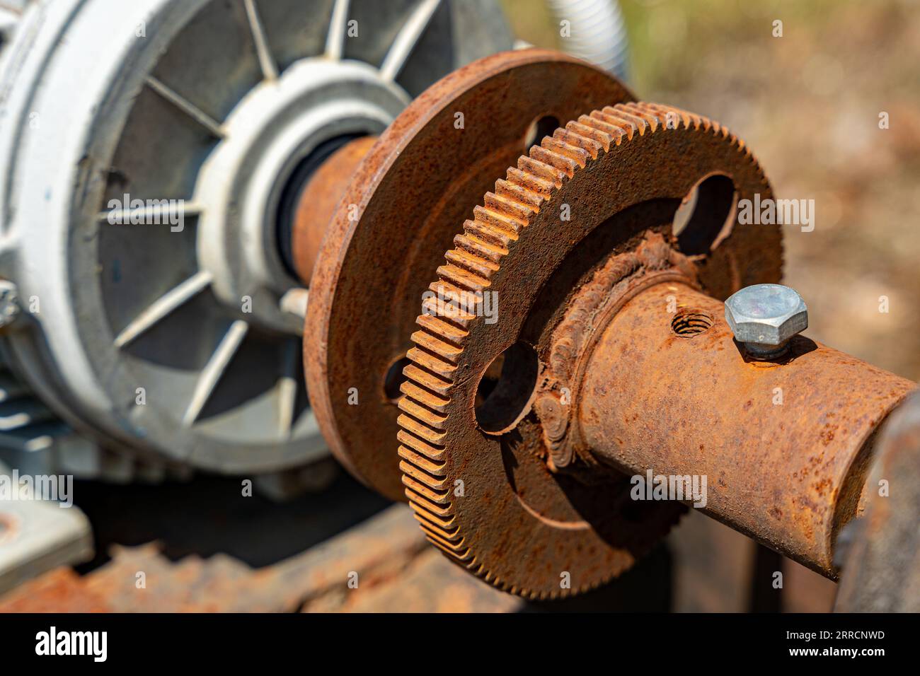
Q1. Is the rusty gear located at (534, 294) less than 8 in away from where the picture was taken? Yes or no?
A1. no

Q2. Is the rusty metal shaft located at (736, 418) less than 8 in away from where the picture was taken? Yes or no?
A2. no

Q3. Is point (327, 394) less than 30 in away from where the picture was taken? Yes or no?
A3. yes

